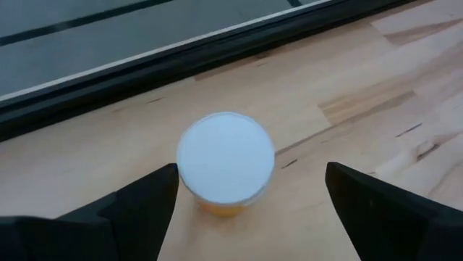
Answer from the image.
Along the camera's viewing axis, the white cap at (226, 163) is 10.6cm out.
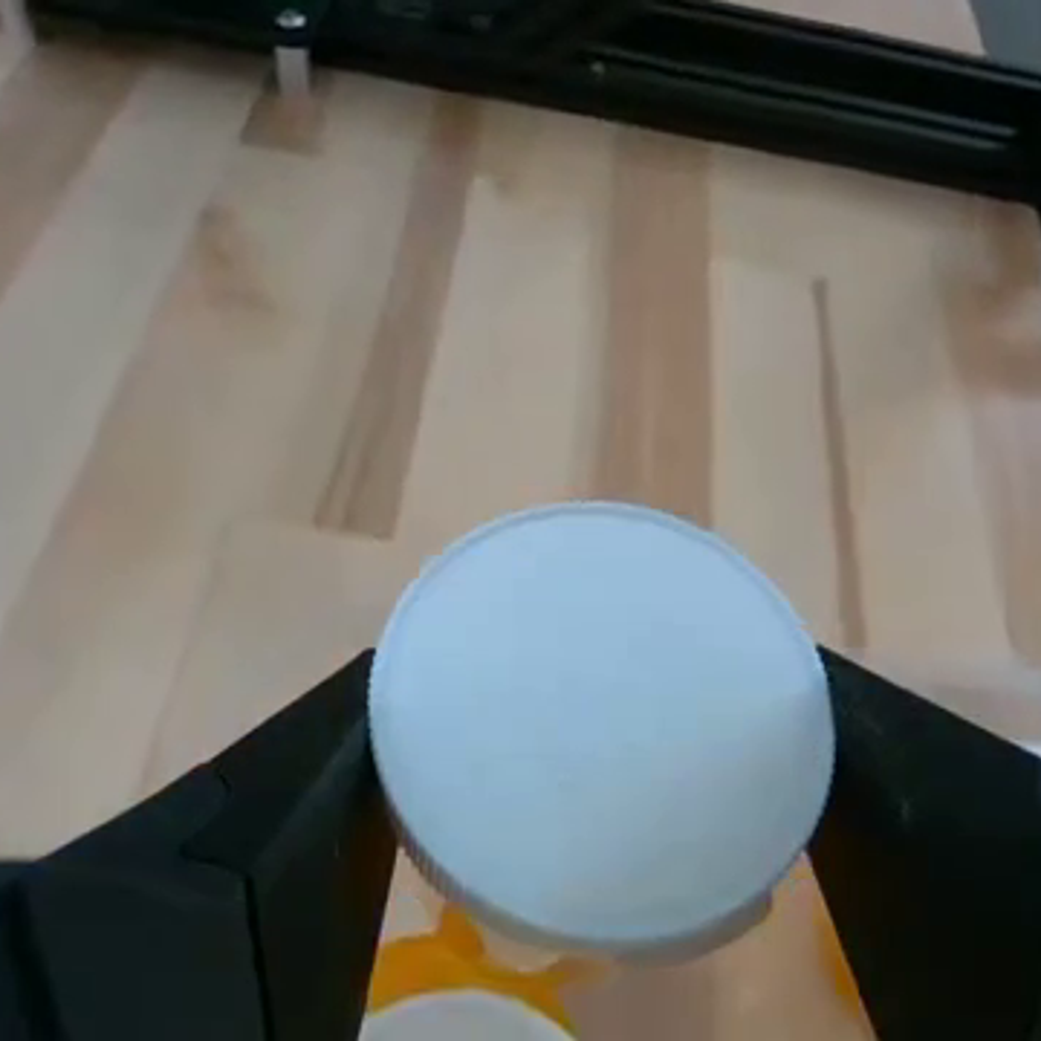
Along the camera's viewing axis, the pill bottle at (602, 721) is 8.6cm out.
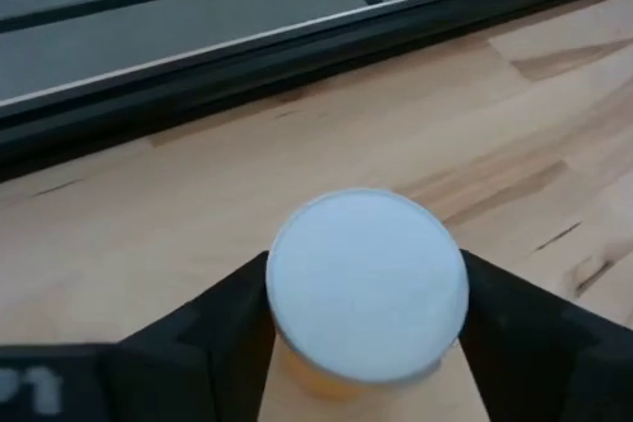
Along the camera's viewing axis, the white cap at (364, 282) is 8.6cm out.
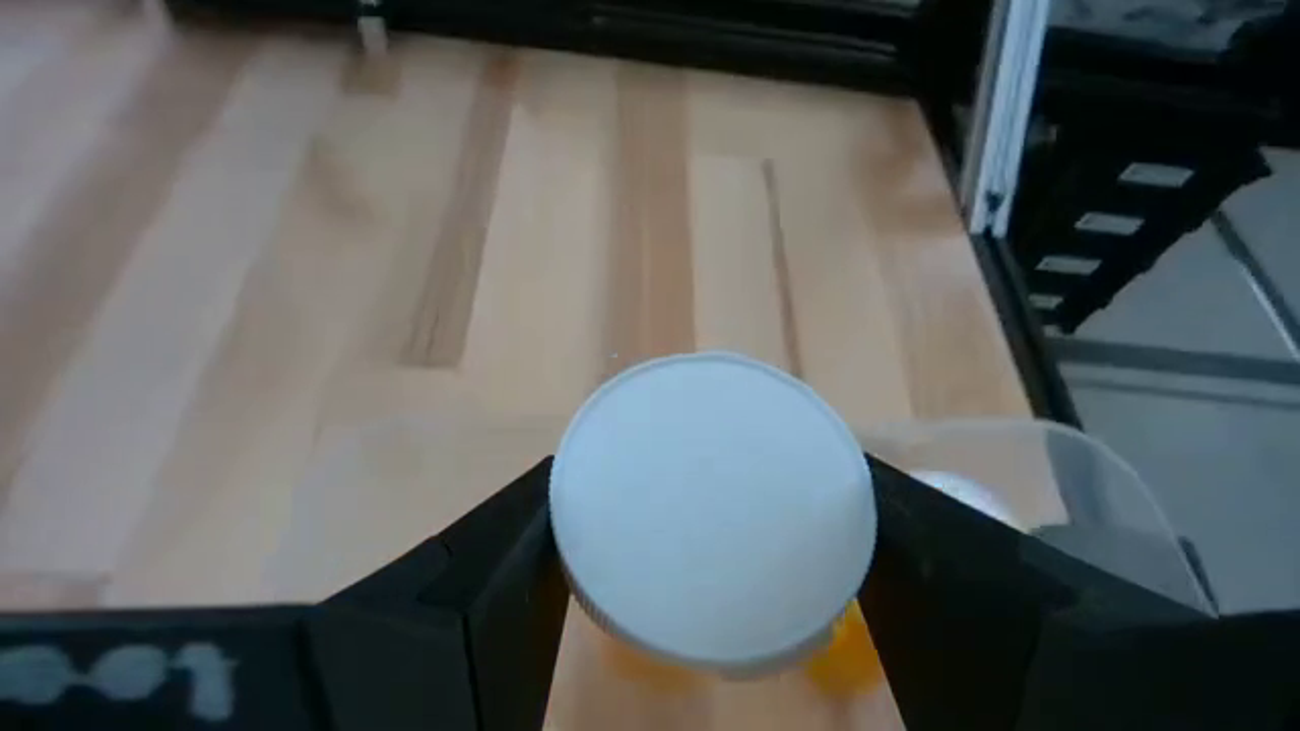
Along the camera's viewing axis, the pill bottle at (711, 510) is 8.5cm out.
